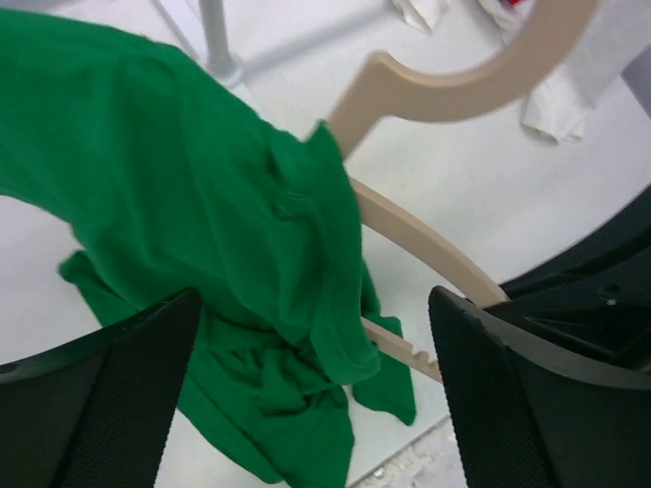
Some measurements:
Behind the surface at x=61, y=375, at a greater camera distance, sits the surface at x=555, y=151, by 496mm.
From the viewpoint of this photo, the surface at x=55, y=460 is 70mm away.
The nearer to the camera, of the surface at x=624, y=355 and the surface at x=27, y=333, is the surface at x=624, y=355.
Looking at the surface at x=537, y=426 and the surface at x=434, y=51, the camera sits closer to the surface at x=537, y=426.
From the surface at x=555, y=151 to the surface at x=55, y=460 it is 646mm.
